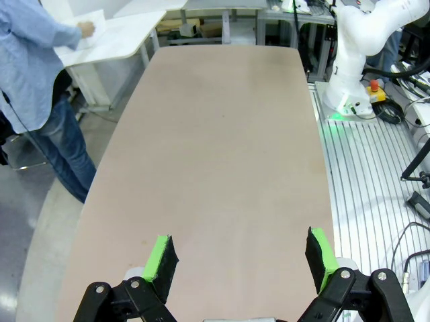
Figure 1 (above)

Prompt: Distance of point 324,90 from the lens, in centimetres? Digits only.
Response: 95.0

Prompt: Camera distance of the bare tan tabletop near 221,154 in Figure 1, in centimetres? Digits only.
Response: 62.0

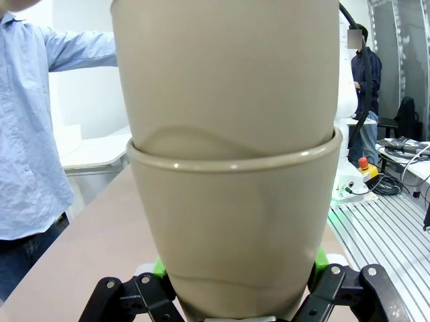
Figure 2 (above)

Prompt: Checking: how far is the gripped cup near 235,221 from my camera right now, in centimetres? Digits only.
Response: 6.5

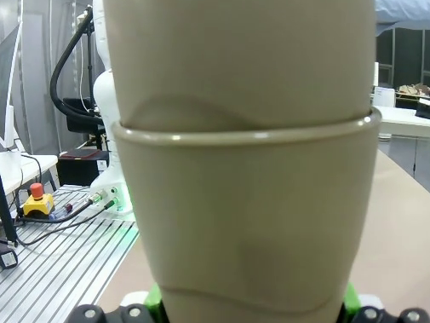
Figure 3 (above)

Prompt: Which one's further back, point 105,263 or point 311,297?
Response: point 105,263

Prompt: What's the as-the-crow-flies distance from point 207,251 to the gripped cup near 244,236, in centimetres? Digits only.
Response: 1.0

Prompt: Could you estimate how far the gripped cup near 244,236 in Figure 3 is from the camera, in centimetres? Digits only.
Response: 6.5

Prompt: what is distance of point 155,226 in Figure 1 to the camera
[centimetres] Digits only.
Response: 52.0

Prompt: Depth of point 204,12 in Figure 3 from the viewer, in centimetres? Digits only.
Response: 5.1

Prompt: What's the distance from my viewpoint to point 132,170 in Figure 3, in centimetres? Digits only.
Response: 7.0

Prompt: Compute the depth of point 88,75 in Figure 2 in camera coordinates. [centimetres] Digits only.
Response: 205.2

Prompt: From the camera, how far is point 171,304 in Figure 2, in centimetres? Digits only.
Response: 8.2

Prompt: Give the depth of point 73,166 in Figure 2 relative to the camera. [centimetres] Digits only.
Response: 107.4

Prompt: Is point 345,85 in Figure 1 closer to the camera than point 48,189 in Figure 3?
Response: Yes

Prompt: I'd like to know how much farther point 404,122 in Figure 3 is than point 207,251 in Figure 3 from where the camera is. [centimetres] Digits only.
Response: 145.0

